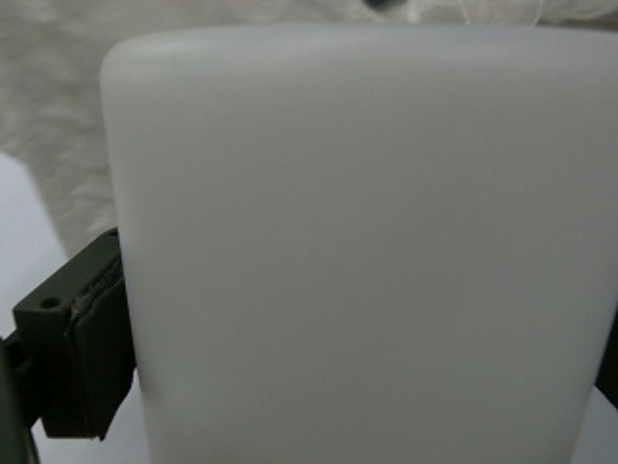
Query: Camera distance of the translucent white cup at (387, 194)?
Result: Approx. 5.6 centimeters
Query: How much farther from the viewer is pixel (18, 198) than pixel (561, 250)?
Result: Approx. 20.4 centimeters
Query: I'd like the distance from the camera to pixel (221, 285).
Result: Approx. 6.1 centimeters
Query: I want to know how far the translucent white cup at (387, 194) is from pixel (215, 345).
Result: Approx. 3.4 centimeters
